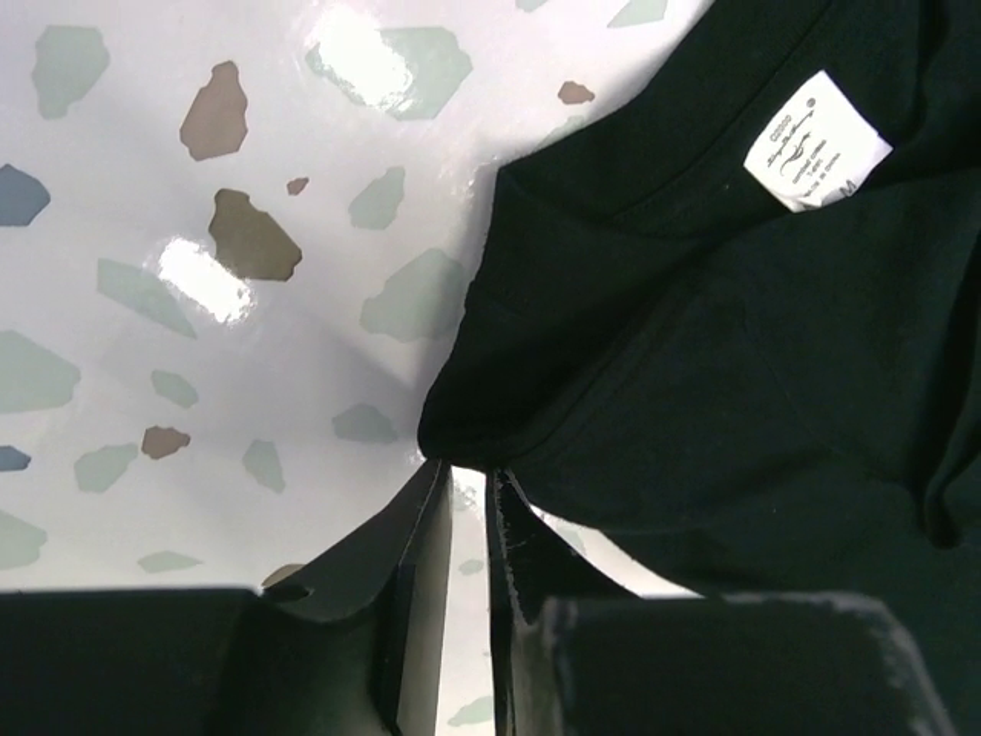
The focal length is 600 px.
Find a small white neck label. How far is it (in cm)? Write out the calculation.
Pixel: (819, 149)
Edges: (772, 194), (855, 111)
Apparent size = sqrt((855 - 772)^2 + (194 - 111)^2) = 117 px
Actual size ≈ 3.0 cm
Distance = focal length * actual size / apparent size = 600 * 3.0 / 117 = 15.4 cm
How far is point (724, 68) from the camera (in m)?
0.146
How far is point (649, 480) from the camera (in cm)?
17.9
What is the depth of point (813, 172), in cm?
16.1
